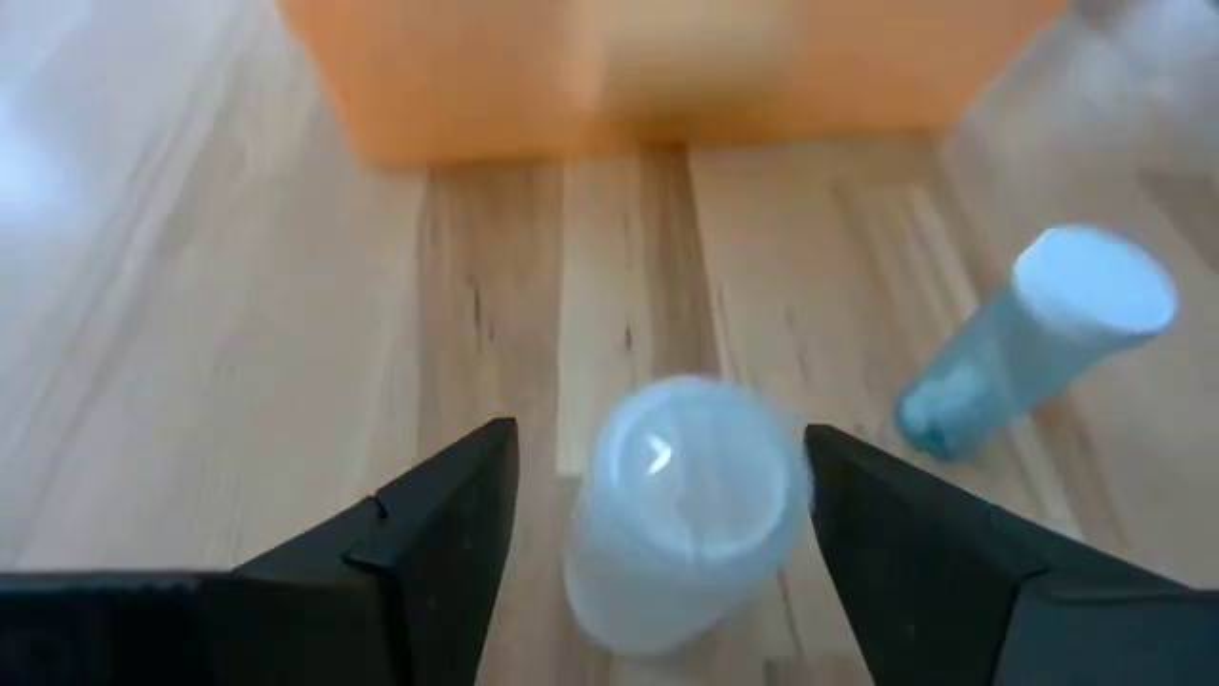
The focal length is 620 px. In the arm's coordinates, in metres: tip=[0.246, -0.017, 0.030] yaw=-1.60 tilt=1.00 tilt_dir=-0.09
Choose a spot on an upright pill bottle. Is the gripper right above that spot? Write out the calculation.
Upright pill bottle: at (680, 513)
Going straight down, the gripper lands at: (671, 456)
Gap right in the picture ≈ -0.002 m
Gap up in the picture ≈ -0.019 m
Picture right, in the arm's axes = (cos(yaw), sin(yaw)) = (cos(-1.60), sin(-1.60)) = (-0.029, -1.000)
Picture up, in the arm's axes = (-sin(yaw), cos(yaw)) = (1.000, -0.029)
Move = gap right × picture right + gap up × picture up = -0.002 × (-0.029, -1.000) + (-0.019) × (1.000, -0.029) = (-0.019, 0.003) m
Goal = tip + move = (0.246, -0.017) + (-0.019, 0.003) = (0.227, -0.014) m
Length of the move = √((-0.019)² + 0.003²) = 0.019 m
Lined up (within 0.02 m)? 0.019 < 0.02, so yes
